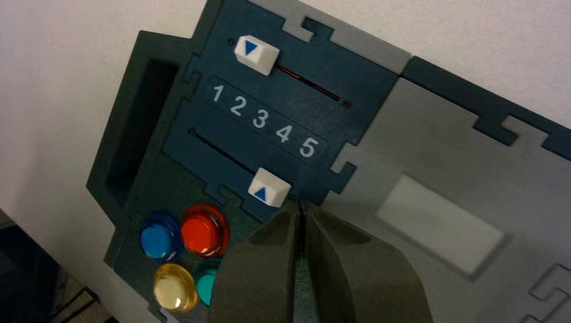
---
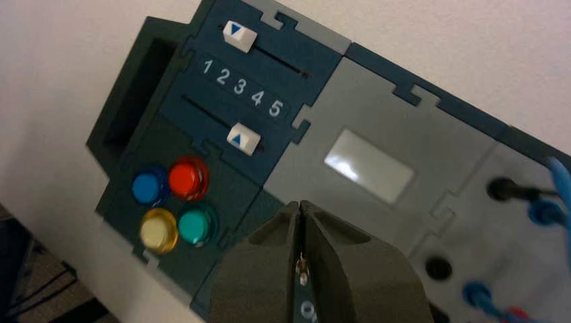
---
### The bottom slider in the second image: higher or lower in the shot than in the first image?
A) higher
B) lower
A

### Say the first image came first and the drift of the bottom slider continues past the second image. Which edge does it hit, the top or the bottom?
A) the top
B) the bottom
A

